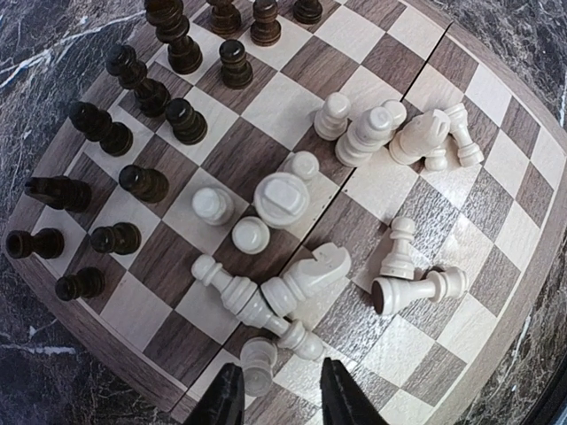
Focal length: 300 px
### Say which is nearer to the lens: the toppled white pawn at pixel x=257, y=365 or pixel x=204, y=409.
That would be pixel x=204, y=409.

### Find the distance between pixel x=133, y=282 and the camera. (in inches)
Pixel x=133, y=282 sits about 5.3 in away.

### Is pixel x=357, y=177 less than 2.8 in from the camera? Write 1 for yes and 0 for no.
0

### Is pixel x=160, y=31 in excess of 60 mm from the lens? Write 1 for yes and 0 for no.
1

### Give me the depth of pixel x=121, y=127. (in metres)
I'd estimate 0.127 m.

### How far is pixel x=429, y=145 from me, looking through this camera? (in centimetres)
It's about 11.0 cm away.

